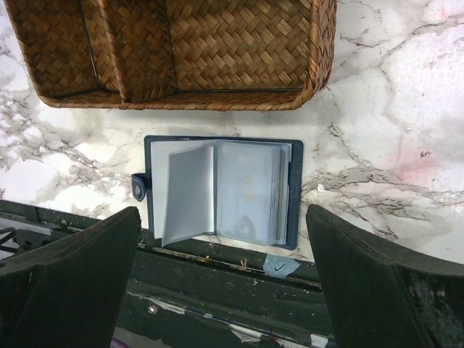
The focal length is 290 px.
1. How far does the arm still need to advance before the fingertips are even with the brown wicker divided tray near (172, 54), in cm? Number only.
19.0
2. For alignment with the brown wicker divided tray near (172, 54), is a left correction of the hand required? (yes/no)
yes
